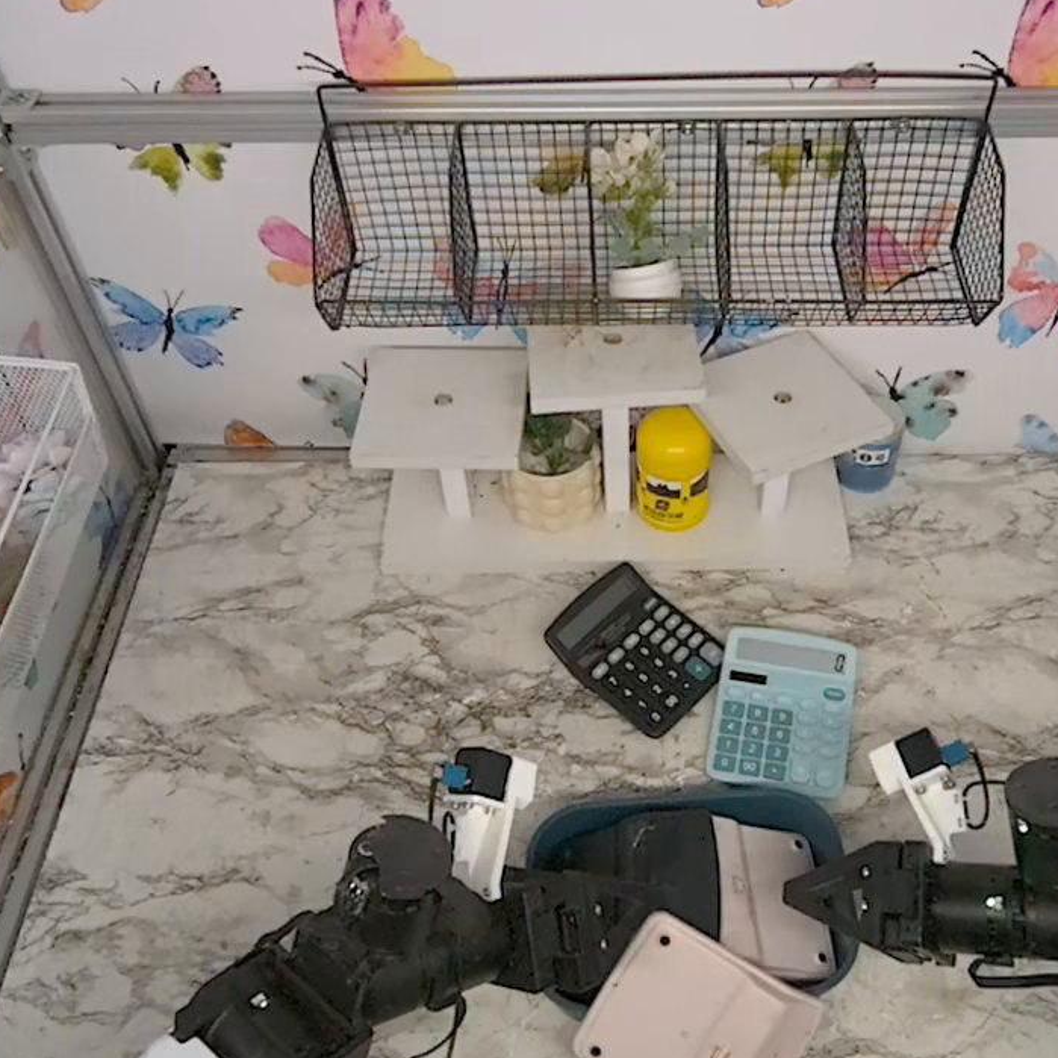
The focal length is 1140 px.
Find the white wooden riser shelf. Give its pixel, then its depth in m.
(445, 494), 1.140 m
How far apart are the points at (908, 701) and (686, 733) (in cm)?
20.8
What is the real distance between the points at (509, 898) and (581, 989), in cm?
6.9
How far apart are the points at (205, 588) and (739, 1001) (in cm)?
66.5
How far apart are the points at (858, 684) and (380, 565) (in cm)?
47.7
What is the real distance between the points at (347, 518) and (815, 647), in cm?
49.9
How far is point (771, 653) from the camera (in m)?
1.03
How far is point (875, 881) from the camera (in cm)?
73.3
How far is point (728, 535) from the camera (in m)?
1.15
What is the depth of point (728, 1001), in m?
0.78
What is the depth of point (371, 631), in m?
1.09
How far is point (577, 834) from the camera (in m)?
0.90
